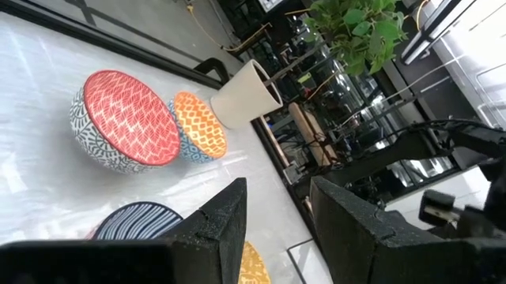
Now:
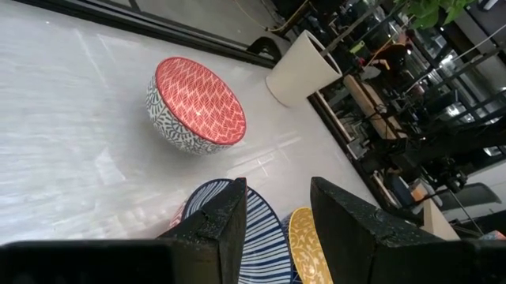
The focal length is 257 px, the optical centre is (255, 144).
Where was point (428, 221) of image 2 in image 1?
hidden
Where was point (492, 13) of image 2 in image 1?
[411, 67]
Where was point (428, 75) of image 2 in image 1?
[362, 111]
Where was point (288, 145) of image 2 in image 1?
[225, 167]
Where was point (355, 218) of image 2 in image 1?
on the gripper
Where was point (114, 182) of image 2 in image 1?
[15, 199]
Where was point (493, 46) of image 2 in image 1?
[411, 94]
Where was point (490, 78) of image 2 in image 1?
[409, 120]
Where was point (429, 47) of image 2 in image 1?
[364, 87]
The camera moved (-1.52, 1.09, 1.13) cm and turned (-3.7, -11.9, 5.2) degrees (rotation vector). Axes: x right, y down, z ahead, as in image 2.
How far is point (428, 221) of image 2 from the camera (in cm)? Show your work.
Same point in image 1: hidden, so can't triangulate
Estimated depth ≈ 38.5 cm
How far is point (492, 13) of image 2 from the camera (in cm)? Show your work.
Same point in image 1: (411, 67)
Lens distortion: small
With the camera's turn undone = (411, 67) rotated by (3.7, 11.9, -5.2) degrees = (491, 14)
Parallax in x = 491 - 492 = -1 px, too small to triangulate
Estimated depth ≈ 316.0 cm
